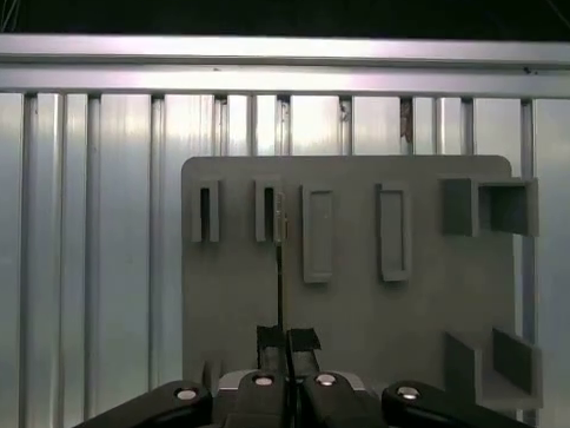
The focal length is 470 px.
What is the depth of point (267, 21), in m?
1.142
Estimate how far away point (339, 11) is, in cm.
115.0
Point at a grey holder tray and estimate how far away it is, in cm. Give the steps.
Pixel: (399, 247)
Opposite edges: (182, 285), (512, 282)
Size in pixels = sqrt((512 - 182)**2 + (285 - 282)**2) = 330 px
Physical size ~ 20.6 cm
Distance from the camera = focal length * physical size / size in pixels = 470 * 20.6 / 330 = 29.3 cm
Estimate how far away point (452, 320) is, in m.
0.288
